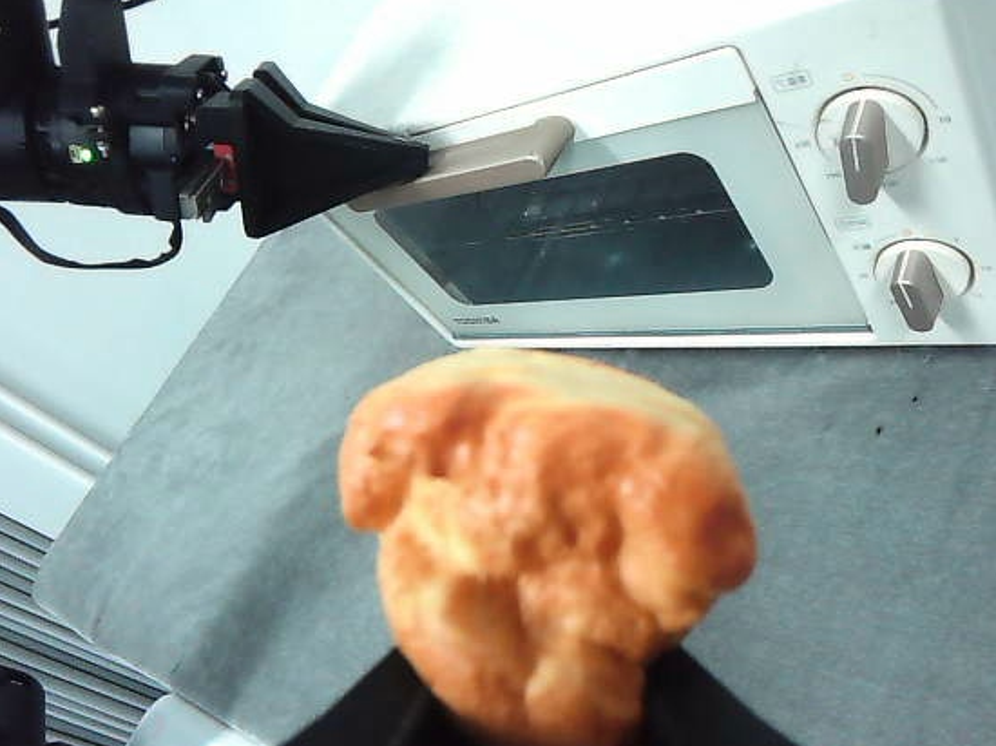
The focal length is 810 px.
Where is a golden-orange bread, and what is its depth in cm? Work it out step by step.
Pixel: (556, 506)
Opposite edges: (350, 423), (678, 639)
Size in pixels = √((678 - 350)² + (639 - 423)²) = 393 px
Physical size ≈ 4.4 cm
Depth = focal length · physical size / size in pixels = 810 · 4.4 / 393 = 9.1 cm
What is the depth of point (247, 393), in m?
0.78
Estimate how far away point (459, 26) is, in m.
0.42
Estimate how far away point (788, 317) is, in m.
0.41
